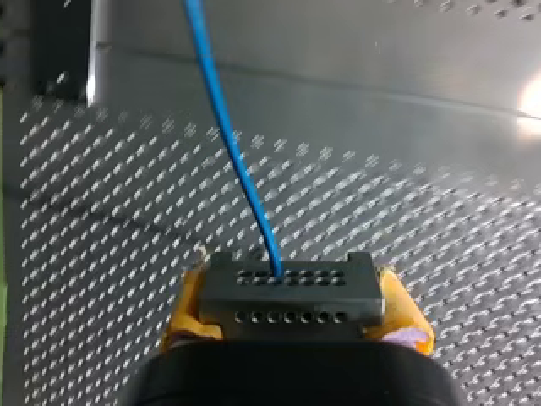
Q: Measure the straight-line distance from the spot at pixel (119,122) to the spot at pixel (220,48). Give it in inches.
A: Approximately 4.4 in.
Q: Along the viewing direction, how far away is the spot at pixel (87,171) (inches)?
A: Estimated at 18.5 in.
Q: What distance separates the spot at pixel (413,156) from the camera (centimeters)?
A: Approximately 42.5 cm.
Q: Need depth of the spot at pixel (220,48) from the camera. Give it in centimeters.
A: Looks like 42.2 cm.
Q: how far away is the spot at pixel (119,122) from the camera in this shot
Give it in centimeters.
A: Around 45.3 cm.
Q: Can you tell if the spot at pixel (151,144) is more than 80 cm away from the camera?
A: no
